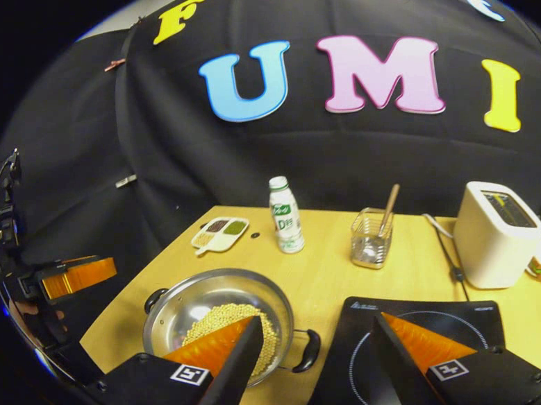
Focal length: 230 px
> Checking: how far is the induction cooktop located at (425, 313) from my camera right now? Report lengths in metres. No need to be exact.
~0.23 m
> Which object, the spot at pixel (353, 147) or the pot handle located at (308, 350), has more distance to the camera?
the spot at pixel (353, 147)
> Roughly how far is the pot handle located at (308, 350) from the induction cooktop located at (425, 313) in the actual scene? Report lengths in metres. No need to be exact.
~0.19 m
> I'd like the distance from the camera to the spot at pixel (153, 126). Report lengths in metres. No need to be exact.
~0.84 m
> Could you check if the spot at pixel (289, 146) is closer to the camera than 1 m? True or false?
true
